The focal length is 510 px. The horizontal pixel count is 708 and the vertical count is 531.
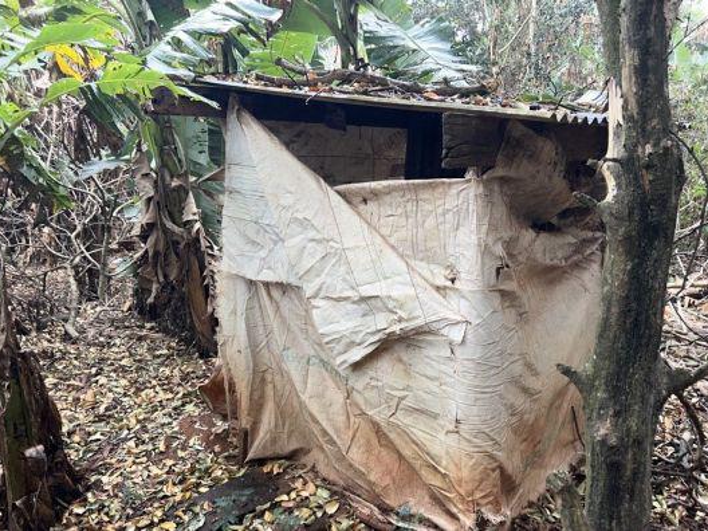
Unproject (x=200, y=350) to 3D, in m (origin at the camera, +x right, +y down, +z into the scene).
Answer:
(-1.63, 0.91, 5.51)

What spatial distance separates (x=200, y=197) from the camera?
18.0 feet

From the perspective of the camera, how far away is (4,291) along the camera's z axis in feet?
8.85

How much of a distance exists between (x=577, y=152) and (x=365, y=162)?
1807mm

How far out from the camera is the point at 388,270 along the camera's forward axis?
267cm

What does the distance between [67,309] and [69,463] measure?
409 cm

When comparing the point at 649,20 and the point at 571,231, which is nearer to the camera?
the point at 649,20

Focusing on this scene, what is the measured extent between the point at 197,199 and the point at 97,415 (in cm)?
230

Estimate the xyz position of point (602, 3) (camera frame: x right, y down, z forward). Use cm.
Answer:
(92, -97, 187)

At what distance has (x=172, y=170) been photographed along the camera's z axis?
487cm

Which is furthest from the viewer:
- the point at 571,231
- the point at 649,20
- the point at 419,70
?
the point at 419,70

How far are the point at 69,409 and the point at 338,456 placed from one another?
274 cm

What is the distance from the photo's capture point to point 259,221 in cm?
317

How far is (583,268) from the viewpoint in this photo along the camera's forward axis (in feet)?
10.6

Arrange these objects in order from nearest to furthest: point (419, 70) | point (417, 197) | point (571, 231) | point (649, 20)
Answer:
point (649, 20)
point (417, 197)
point (571, 231)
point (419, 70)

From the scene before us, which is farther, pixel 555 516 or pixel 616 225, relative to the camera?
pixel 555 516

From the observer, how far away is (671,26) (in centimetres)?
153

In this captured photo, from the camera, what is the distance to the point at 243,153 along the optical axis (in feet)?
10.3

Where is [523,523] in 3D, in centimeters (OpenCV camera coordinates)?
(92, 140, 276)

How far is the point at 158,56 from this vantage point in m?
3.07

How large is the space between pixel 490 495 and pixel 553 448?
0.77 metres

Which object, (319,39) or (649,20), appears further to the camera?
(319,39)

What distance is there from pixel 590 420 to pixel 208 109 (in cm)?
274
